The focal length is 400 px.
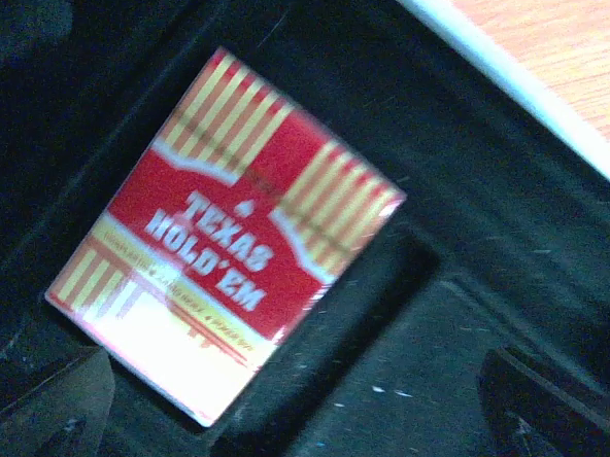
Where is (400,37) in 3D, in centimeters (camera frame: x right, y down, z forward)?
(3.0, -6.0, 12.6)

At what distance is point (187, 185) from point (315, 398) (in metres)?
0.086

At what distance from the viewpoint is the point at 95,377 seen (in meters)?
0.087

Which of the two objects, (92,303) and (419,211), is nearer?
(92,303)

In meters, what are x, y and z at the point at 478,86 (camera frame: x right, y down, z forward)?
(0.054, -0.044, 0.125)

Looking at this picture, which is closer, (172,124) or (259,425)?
(172,124)

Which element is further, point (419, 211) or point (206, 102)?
point (419, 211)

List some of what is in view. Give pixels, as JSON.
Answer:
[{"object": "red card box", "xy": [225, 236]}]

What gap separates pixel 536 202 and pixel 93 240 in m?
0.144

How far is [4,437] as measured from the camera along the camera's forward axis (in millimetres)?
60

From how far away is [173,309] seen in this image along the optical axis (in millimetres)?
121

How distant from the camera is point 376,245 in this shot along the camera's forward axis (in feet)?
0.465

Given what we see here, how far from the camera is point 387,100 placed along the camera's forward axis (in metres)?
0.136

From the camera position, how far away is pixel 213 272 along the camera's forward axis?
4.79 inches

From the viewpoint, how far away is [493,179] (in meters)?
0.137

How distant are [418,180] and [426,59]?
0.129 feet

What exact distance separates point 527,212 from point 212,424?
12.7 cm

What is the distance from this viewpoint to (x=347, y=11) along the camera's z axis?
0.131 metres
